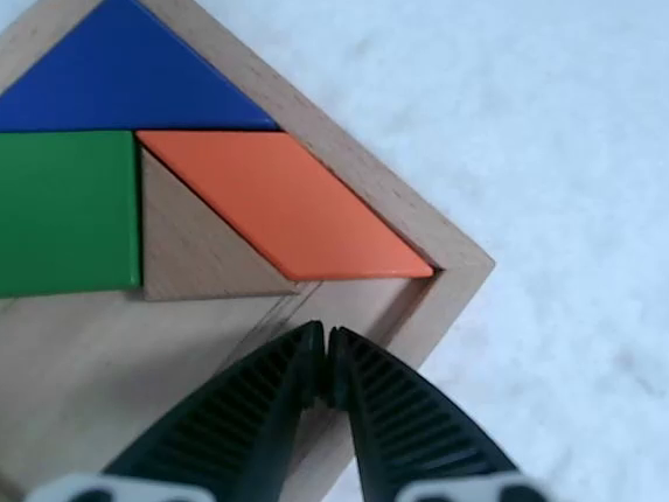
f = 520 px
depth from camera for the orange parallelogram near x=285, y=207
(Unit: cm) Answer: 11.8
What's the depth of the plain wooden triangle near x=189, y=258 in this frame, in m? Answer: 0.116
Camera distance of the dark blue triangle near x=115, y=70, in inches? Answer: 4.6
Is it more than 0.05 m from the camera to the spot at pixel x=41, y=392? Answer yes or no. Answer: yes
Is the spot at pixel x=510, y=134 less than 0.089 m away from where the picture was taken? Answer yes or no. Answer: no
